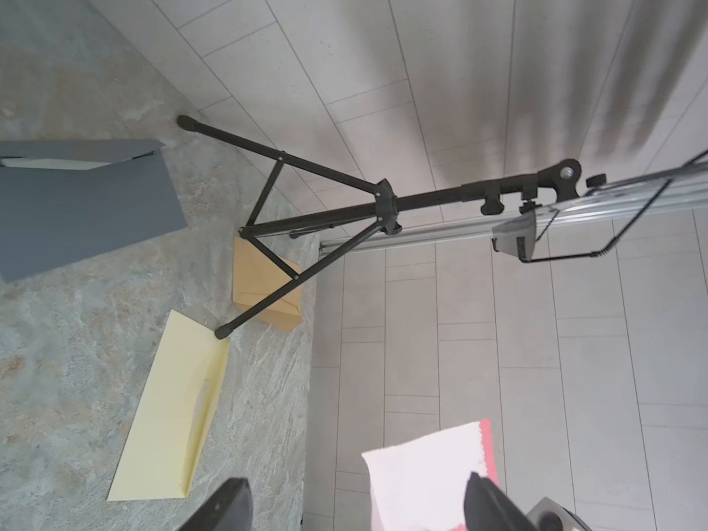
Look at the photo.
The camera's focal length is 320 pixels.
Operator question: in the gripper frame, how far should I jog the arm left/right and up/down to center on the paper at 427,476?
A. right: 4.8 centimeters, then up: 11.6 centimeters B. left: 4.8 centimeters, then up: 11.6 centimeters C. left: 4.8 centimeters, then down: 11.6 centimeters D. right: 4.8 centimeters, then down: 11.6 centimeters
D. right: 4.8 centimeters, then down: 11.6 centimeters
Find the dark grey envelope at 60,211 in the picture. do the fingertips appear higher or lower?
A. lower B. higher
A. lower
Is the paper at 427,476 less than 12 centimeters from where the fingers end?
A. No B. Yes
A. No
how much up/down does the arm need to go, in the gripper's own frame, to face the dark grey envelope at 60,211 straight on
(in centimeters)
Up: 2.0 centimeters.
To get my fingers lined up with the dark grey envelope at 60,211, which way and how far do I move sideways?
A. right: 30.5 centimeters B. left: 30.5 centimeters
B. left: 30.5 centimeters
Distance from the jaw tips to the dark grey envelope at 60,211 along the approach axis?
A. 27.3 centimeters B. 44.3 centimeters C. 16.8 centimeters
A. 27.3 centimeters
